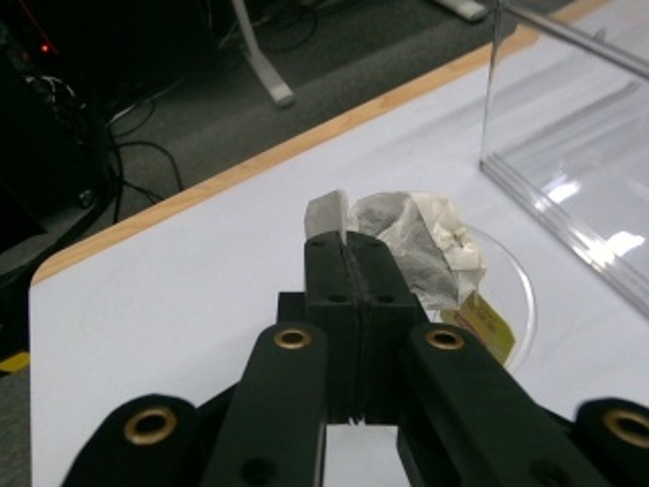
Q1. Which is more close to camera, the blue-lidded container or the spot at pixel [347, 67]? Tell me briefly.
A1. I can't tell, because I don't see any blue-lidded container.

